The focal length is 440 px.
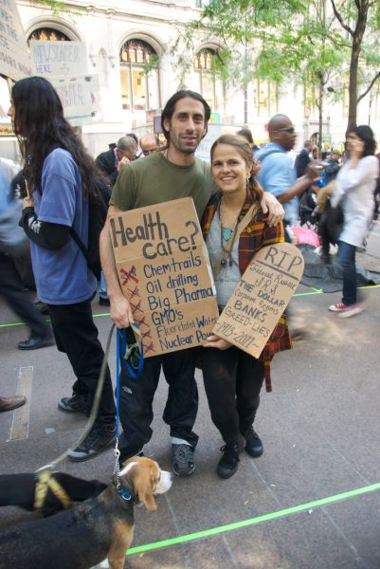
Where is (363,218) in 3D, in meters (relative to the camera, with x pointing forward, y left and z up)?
(4.61, -1.81, 0.69)

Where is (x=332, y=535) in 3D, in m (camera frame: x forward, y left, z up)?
(2.11, -0.68, -1.20)

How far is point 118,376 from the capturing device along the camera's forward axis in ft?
7.47

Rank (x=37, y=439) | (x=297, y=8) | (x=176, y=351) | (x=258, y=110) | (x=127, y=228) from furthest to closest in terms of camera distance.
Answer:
(x=258, y=110), (x=297, y=8), (x=37, y=439), (x=176, y=351), (x=127, y=228)

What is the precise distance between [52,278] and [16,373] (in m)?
1.70

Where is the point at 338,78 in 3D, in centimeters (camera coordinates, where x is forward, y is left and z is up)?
(2378, -804, 1114)

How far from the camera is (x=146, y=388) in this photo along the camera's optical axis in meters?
2.35

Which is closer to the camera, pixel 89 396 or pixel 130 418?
pixel 130 418

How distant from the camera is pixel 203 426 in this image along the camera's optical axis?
300 centimetres

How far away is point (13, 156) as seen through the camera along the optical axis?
561 inches

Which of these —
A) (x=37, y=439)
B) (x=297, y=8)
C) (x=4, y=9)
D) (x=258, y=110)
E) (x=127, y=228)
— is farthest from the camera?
(x=258, y=110)

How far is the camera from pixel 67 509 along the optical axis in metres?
1.81

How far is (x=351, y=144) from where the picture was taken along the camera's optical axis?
179 inches

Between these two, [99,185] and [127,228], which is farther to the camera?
[99,185]

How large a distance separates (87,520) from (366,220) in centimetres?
399

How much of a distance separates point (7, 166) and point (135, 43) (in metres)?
22.6

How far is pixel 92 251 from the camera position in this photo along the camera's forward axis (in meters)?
2.52

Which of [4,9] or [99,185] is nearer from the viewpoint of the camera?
[99,185]

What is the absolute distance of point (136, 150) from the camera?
252 inches

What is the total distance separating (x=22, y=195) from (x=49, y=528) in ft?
9.30

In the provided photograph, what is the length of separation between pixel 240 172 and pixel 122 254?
679 millimetres

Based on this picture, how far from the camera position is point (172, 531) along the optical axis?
2158 mm

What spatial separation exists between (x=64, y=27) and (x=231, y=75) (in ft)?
28.9
